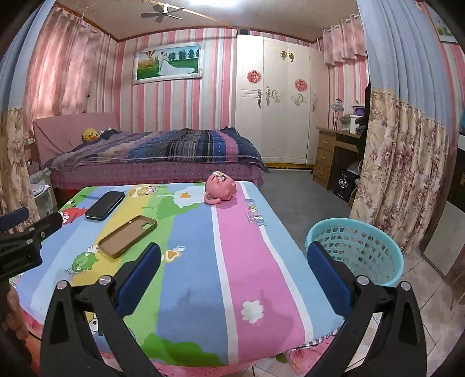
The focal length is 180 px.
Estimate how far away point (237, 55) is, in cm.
207.5
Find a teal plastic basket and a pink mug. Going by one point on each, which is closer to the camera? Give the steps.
Teal plastic basket: at (367, 250), depth ≈ 36.6 cm
Pink mug: at (220, 186), depth ≈ 50.2 cm
Comparison: 36.6 < 50.2
Closer: teal plastic basket
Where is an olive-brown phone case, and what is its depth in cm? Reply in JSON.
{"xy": [115, 244], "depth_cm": 31.3}
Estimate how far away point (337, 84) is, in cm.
215.0
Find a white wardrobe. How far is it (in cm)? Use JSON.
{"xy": [283, 79], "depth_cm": 225.9}
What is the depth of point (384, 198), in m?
0.657
